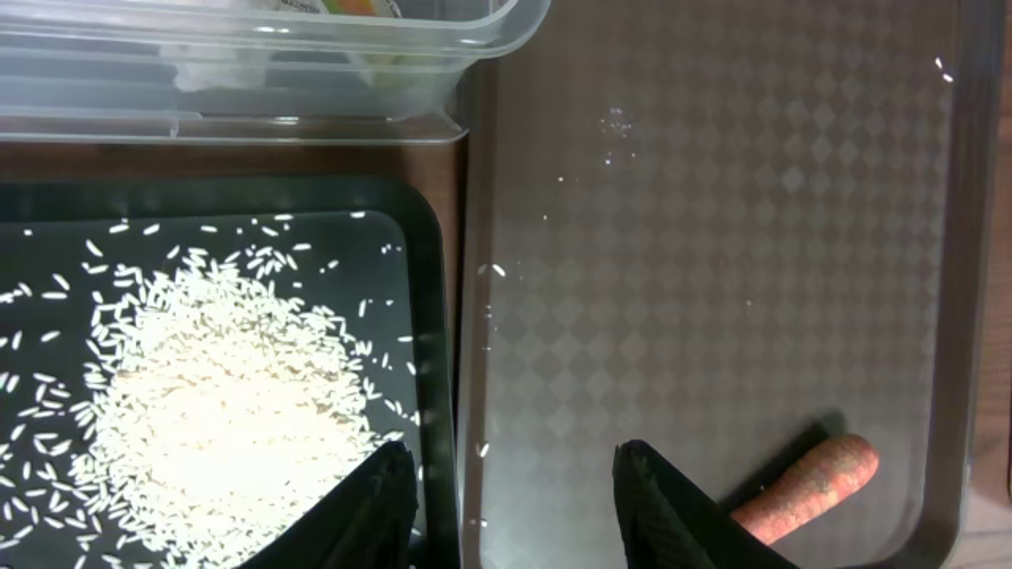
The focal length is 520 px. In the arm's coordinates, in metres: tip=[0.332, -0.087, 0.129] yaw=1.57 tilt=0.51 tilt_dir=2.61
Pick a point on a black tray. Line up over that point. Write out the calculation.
Black tray: pixel (68, 212)
Where the gripper would land: (424, 355)
Offset right in the picture: about -0.131 m
Offset up in the picture: about 0.057 m
Picture right, in the arm's axes = (cos(yaw), sin(yaw)) = (cos(1.57), sin(1.57)) = (0.001, 1.000)
Picture up, in the arm's axes = (-sin(yaw), cos(yaw)) = (-1.000, 0.001)
Move = offset right * picture right + offset up * picture up = -0.131 * (0.001, 1.000) + 0.057 * (-1.000, 0.001) = (-0.057, -0.131) m
Goal = tip + move = (0.332, -0.087) + (-0.057, -0.131) = (0.275, -0.218) m
Distance to move = sqrt((-0.057)^2 + (-0.131)^2) = 0.143 m
Lined up before moving (within 0.02 m)? 0.143 >= 0.02, so no
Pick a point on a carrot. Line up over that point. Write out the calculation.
Carrot: pixel (830, 473)
Where the gripper would land: (424, 355)
Offset right in the picture: about 0.201 m
Offset up in the picture: about -0.064 m
Picture right, in the arm's axes = (cos(yaw), sin(yaw)) = (cos(1.57), sin(1.57)) = (0.001, 1.000)
Picture up, in the arm's axes = (-sin(yaw), cos(yaw)) = (-1.000, 0.001)
Move = offset right * picture right + offset up * picture up = 0.201 * (0.001, 1.000) + (-0.064) * (-1.000, 0.001) = (0.064, 0.201) m
Goal = tip + move = (0.332, -0.087) + (0.064, 0.201) = (0.396, 0.114) m
Distance to move = sqrt(0.064^2 + 0.201^2) = 0.211 m
Lined up before moving (within 0.02 m)? 0.211 >= 0.02, so no
